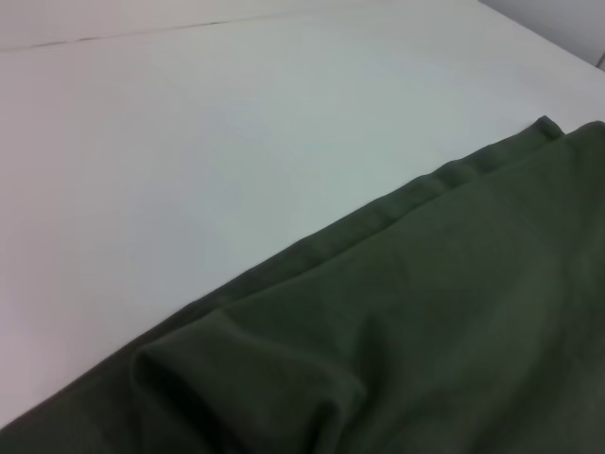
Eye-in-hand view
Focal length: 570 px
**Which is nearest the camera out of the shirt near x=454, y=323 and the spot at pixel x=226, y=316?**
spot at pixel x=226, y=316

**Estimate depth: the spot at pixel x=584, y=199. I need it in millimeters.**
406

**What depth does the camera see the spot at pixel x=553, y=303 at, in millimeters?**
319

**Distance from camera: which is greater, the spot at pixel x=576, y=404 or the spot at pixel x=494, y=265?**
spot at pixel x=494, y=265

**Compute the depth of the spot at pixel x=506, y=402 in camera coordinates. I need it in millimeters.**
249

**How far back from the lens is the spot at pixel x=485, y=225, in millimeters?**
361

